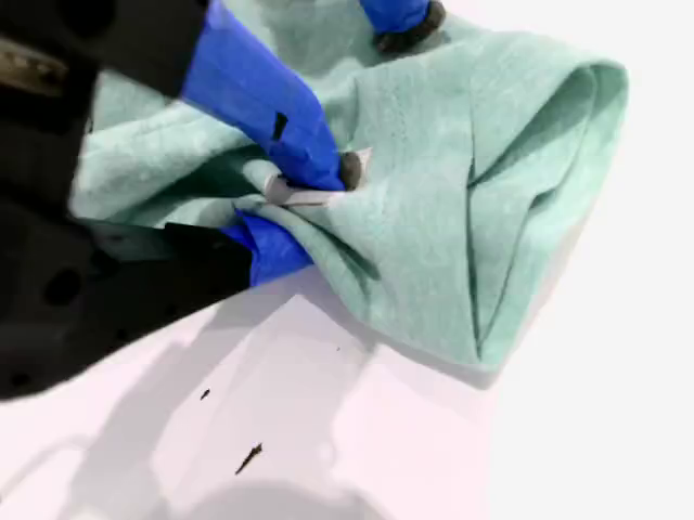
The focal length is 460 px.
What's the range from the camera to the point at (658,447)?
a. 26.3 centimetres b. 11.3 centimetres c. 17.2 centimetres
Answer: b
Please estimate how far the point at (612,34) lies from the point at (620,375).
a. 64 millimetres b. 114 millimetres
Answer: b
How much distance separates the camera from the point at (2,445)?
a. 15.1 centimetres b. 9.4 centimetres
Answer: a
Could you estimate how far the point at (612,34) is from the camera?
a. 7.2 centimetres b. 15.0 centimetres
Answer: b
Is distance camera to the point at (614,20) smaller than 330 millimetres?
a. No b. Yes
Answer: b
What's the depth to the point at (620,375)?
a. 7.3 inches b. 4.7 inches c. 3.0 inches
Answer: b
